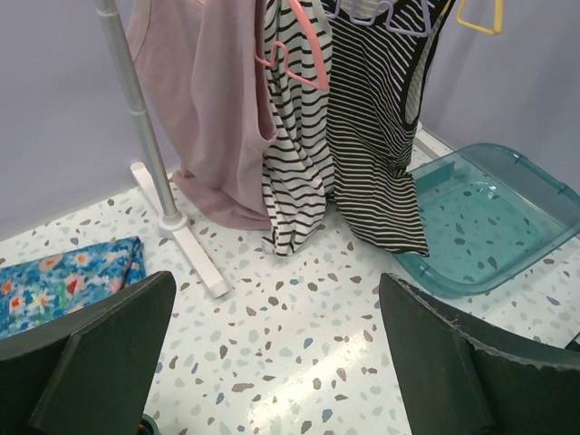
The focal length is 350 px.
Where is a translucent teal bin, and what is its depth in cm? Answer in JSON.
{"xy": [496, 213], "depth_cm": 72.0}
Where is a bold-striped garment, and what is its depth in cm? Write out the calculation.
Location: (379, 63)
Endpoints: (368, 241), (390, 31)
Size in the image = √((390 - 368)² + (241 - 31)²) = 211 px
Physical size ≈ 31.9 cm
Depth = focal length · physical size / size in the image = 350 · 31.9 / 211 = 52.9 cm
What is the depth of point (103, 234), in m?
0.663
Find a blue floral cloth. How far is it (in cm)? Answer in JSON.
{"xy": [41, 290], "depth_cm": 54.3}
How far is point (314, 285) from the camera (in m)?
0.609
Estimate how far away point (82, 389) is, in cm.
8.3
